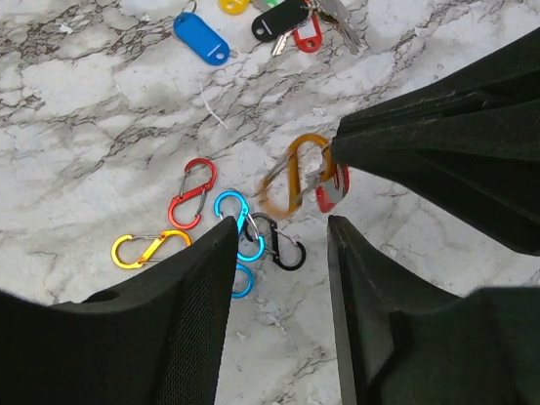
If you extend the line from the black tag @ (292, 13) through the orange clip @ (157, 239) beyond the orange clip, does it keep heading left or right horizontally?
Left
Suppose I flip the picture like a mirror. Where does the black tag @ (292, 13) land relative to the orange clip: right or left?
Left
